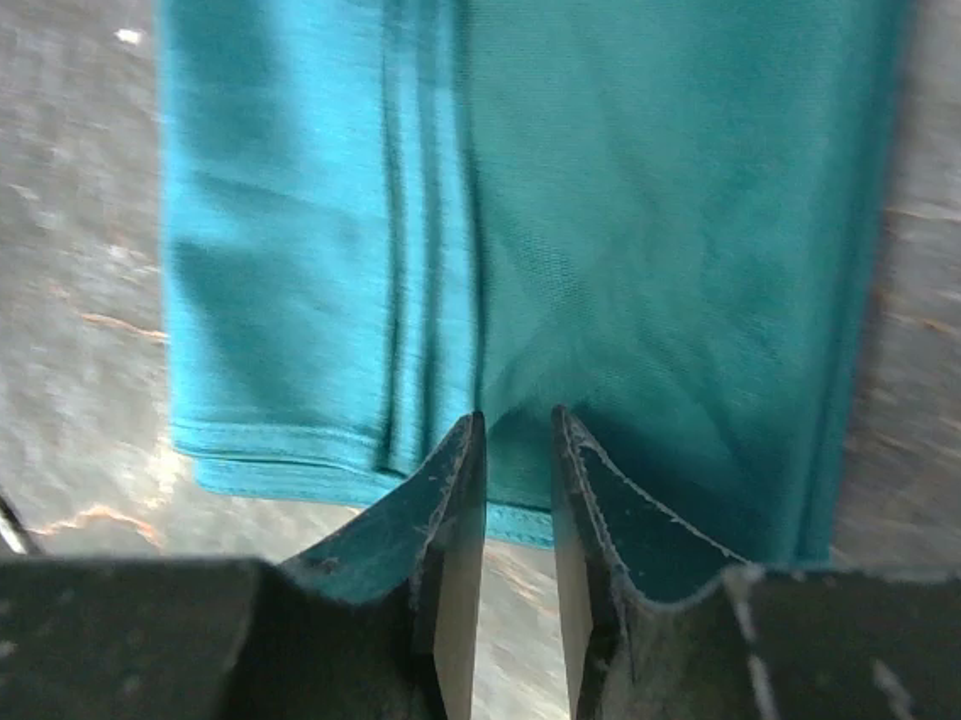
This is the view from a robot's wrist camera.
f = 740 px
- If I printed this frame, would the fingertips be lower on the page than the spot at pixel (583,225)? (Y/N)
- Y
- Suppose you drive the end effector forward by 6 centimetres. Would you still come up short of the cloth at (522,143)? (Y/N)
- N
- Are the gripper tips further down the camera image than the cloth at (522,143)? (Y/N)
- Y
